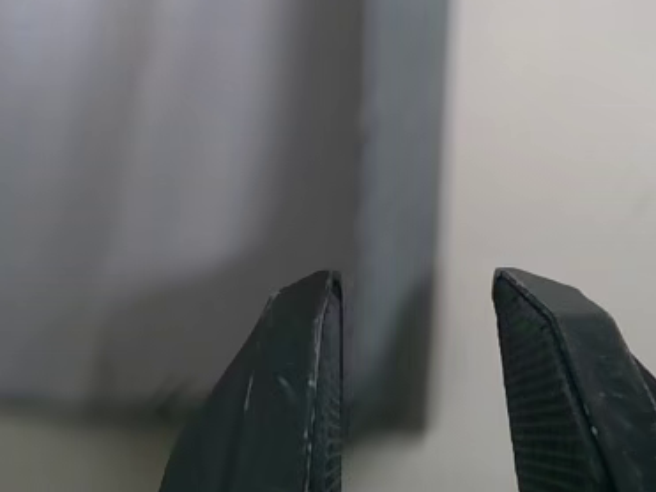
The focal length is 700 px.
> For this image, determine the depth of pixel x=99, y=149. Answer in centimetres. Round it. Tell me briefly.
Around 15 centimetres.
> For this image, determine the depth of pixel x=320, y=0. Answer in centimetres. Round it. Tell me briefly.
Around 16 centimetres.
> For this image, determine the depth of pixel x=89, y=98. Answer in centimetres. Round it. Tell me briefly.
Around 16 centimetres.
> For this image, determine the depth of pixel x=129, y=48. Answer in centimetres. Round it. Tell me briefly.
Around 16 centimetres.
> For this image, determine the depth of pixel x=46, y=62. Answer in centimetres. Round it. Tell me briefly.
Around 16 centimetres.
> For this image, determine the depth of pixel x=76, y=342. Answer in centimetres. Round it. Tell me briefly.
Around 14 centimetres.
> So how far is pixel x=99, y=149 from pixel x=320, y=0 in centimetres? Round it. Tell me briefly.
About 6 centimetres apart.
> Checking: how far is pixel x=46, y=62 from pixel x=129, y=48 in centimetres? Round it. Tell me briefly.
Around 2 centimetres.
